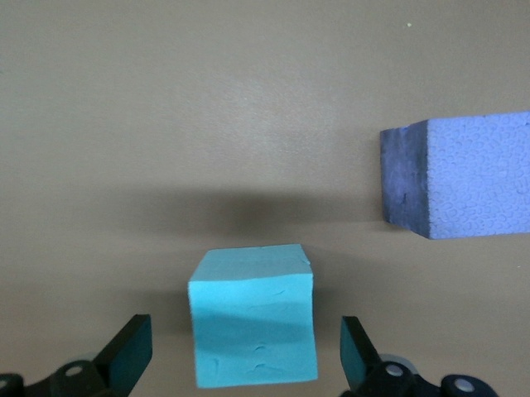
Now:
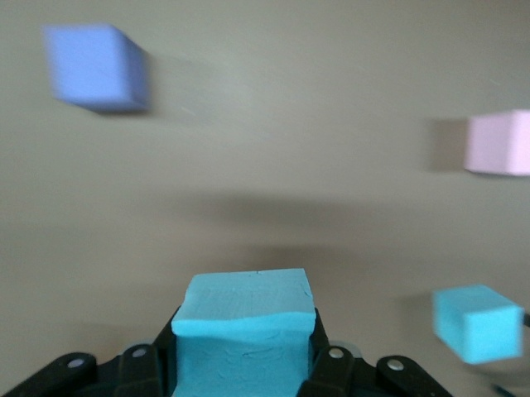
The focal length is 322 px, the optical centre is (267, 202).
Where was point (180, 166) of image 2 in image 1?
[507, 300]
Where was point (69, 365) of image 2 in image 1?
on the gripper
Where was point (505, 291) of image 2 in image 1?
out of view
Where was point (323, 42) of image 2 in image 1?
out of view
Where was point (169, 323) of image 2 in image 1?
on the gripper
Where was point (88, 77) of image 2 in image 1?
[487, 195]
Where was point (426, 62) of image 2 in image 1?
out of view
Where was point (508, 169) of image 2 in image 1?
out of view
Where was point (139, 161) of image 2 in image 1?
[447, 294]
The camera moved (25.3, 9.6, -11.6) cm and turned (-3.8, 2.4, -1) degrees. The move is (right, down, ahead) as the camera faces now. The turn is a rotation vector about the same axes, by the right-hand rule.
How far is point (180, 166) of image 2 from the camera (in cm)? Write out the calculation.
In image 1: (507, 300)
Lens distortion: small
Without the rotation = (507, 300) rotated by (3.8, -2.4, 1) degrees = (481, 278)
Parallax in x = 481 - 180 = 301 px
Pixels from centre = 481 - 267 = 214 px
Depth = (focal length × move right - pixels from centre × move ahead) / parallax = (322 × 25.3 - 214 × (-11.6)) / 301 = (8146.6 - (-2482.4)) / 301 = 10629 / 301 = 35.3 cm
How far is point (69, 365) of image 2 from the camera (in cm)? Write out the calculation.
In image 1: it moves with the camera, so can't triangulate
Estimated depth ≈ 10.2 cm
